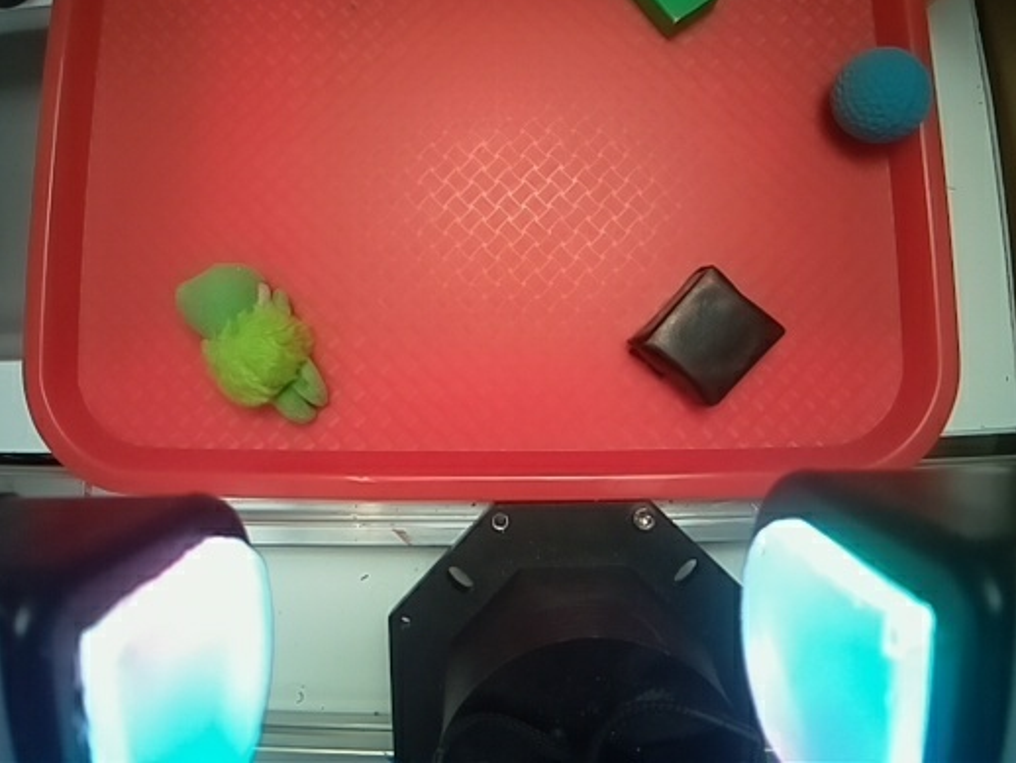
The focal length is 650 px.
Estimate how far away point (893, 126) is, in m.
0.28
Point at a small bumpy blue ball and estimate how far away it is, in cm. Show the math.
Location: (881, 95)
Edge pixels: (832, 95), (930, 95)
Apparent size = 930 - 832 = 98 px
True size ≈ 4.2 cm
Depth = focal length · true size / apparent size = 650 · 4.2 / 98 = 27.9 cm
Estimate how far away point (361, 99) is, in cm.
31.1
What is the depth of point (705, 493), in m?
0.28
